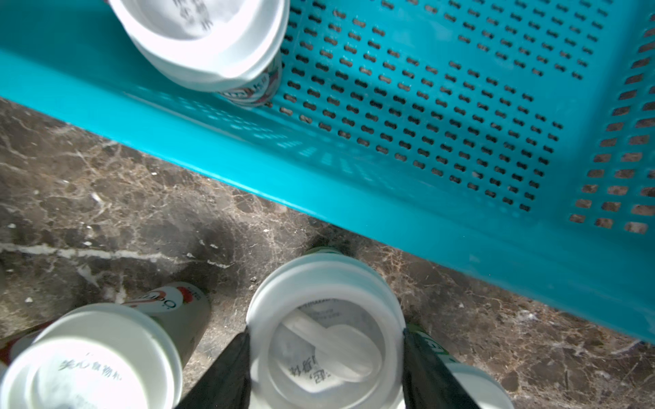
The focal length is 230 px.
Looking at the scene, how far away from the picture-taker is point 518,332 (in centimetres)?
19.1

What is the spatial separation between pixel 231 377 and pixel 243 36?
114 millimetres

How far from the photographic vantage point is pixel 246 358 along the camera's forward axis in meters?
0.086

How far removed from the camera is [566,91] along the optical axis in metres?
0.174

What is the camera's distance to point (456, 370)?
0.121 m

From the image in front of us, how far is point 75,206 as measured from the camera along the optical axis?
0.170m

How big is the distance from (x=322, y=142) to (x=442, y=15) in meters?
0.122

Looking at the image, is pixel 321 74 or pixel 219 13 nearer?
pixel 219 13

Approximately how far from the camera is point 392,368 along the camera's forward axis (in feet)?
0.304

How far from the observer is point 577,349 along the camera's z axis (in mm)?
194

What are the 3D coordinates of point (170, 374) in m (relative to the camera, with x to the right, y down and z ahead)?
(-0.075, 0.074, 0.112)

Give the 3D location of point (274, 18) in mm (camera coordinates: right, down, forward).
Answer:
(-20, -73, 94)

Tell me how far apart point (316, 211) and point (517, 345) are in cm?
23.0

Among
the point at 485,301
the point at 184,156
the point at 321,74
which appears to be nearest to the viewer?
the point at 184,156

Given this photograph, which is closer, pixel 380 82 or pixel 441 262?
pixel 441 262

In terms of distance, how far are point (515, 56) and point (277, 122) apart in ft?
0.598

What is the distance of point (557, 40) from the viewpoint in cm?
17.0

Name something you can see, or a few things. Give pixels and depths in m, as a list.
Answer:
- tabletop (106,212): 0.172 m
- basket (389,198): 0.073 m
